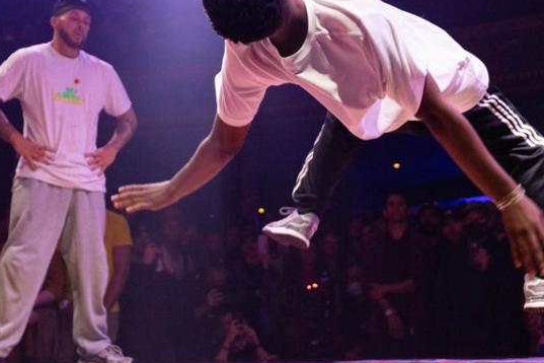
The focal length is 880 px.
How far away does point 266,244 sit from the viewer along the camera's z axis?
24.7 ft

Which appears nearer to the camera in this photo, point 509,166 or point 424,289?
point 509,166

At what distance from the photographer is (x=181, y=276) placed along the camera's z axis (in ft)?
23.3

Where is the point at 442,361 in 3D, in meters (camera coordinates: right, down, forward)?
(0.77, 0.81, 4.04)

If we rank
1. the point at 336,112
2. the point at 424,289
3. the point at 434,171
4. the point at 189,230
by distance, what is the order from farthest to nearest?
1. the point at 434,171
2. the point at 189,230
3. the point at 424,289
4. the point at 336,112

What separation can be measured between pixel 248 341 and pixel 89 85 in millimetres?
2602

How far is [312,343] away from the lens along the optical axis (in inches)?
264

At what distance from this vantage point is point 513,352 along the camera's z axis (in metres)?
5.79

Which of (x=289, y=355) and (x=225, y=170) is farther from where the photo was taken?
(x=225, y=170)

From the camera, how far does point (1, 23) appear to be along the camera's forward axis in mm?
10921

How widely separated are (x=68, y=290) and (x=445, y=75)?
4.43 metres

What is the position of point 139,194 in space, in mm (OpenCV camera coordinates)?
(-399, 38, 2644)

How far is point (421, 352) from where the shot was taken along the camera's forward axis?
6.07m

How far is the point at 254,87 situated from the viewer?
2.47m

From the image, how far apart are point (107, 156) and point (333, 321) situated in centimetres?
297

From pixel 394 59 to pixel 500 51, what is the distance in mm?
7701

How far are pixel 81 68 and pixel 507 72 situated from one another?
229 inches

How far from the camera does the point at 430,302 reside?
615 cm

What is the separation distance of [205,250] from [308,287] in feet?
4.27

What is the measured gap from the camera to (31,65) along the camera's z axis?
4.42m

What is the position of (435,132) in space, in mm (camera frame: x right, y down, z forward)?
(390, -118, 2114)

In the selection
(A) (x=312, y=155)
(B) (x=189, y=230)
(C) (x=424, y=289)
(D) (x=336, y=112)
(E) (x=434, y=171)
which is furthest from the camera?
(E) (x=434, y=171)

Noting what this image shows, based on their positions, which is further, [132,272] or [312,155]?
[132,272]
